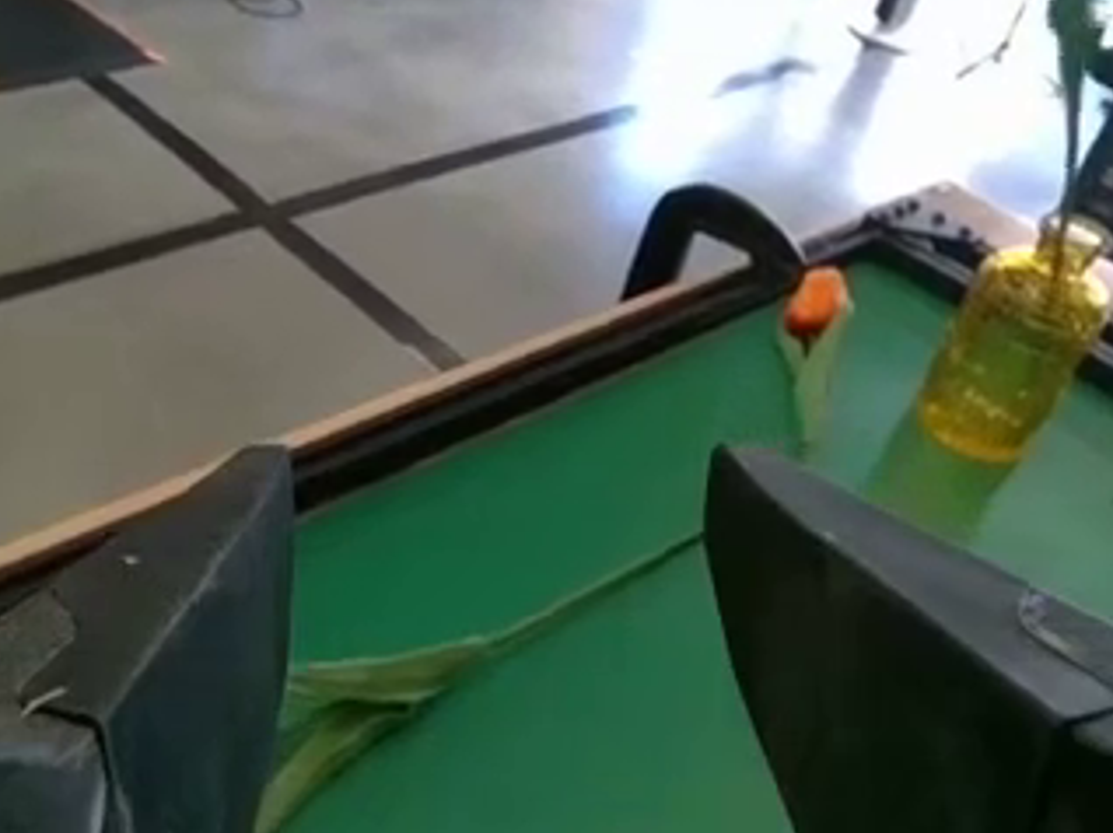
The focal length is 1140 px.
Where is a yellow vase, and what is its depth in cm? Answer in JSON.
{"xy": [1034, 309], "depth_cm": 56.0}
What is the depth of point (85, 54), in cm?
287.7
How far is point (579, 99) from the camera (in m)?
3.12
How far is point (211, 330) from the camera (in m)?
2.00
